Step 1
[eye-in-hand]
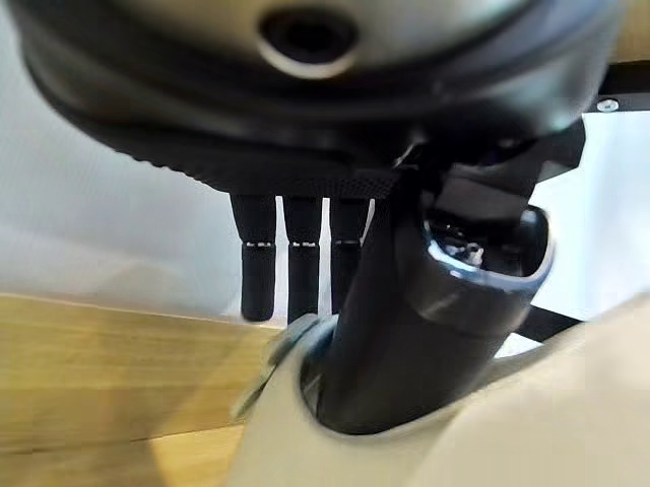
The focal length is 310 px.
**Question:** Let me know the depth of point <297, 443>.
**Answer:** 0.089 metres.

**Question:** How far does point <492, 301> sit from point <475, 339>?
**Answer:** 0.010 metres.

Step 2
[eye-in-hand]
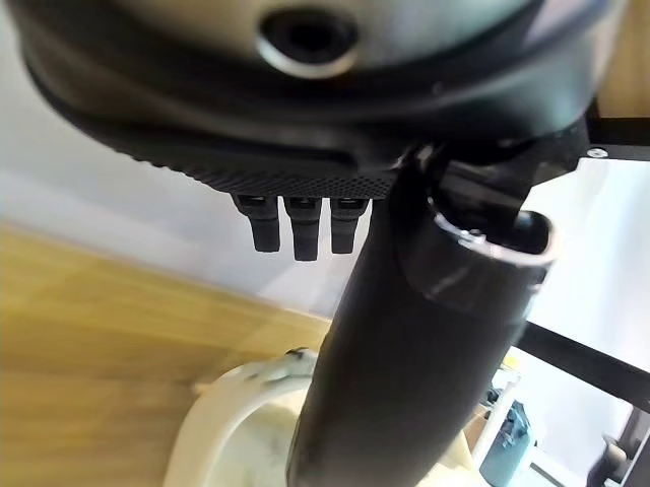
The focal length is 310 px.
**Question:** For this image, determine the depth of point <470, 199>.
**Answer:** 0.062 metres.

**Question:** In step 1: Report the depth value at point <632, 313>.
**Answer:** 0.089 metres.

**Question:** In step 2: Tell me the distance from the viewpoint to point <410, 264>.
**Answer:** 0.061 metres.

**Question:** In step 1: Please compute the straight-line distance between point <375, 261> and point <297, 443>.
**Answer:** 0.062 metres.

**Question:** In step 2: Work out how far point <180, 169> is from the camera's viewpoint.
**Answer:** 0.061 metres.

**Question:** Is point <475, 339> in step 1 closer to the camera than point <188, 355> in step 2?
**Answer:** Yes.

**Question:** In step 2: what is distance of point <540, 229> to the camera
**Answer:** 0.065 metres.

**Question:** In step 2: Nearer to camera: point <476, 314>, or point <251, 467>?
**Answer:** Point <476, 314>.

